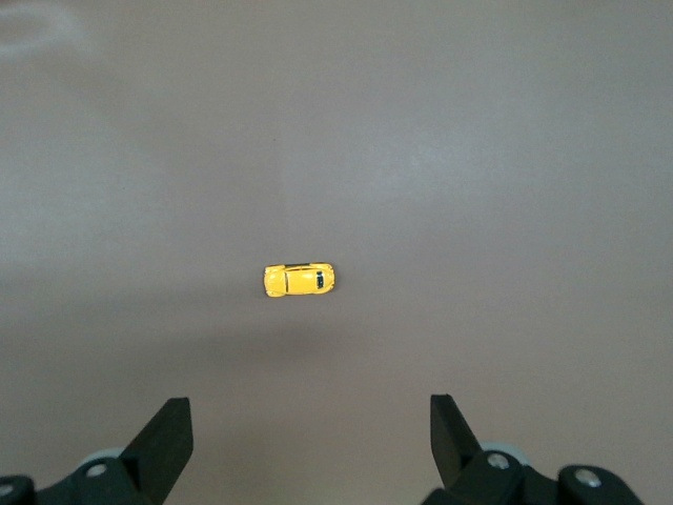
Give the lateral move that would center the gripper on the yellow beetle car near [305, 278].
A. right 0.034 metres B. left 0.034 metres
B.
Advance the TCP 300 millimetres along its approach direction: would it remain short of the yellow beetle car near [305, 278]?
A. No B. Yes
B.
